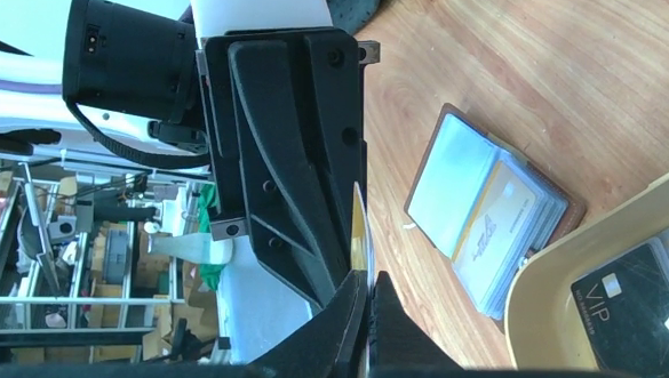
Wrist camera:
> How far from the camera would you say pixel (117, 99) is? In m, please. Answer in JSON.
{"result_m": 0.265}
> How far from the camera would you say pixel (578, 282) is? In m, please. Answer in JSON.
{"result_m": 0.254}
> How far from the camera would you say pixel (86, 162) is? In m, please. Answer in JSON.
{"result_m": 0.986}
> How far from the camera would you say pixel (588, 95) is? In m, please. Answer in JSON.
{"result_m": 0.280}
